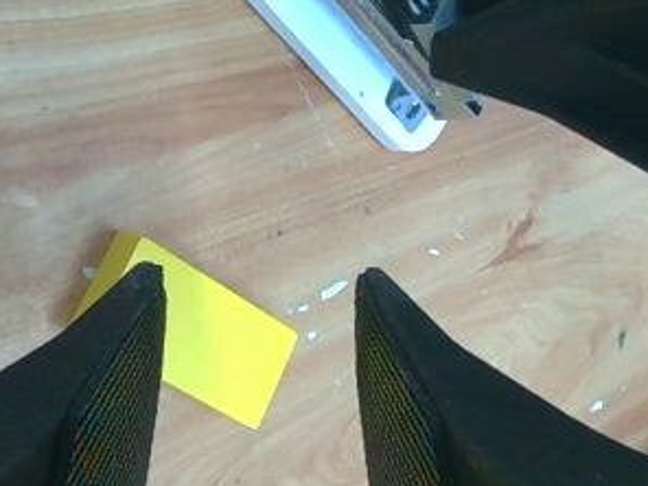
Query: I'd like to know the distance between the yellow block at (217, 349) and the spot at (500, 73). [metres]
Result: 0.087 metres
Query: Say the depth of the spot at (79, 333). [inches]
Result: 4.3 inches
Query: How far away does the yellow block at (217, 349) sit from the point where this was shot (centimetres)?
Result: 21.3 centimetres
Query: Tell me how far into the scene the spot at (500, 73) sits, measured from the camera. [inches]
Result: 8.0 inches
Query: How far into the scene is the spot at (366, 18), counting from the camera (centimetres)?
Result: 22.0 centimetres
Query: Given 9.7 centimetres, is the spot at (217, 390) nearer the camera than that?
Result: no
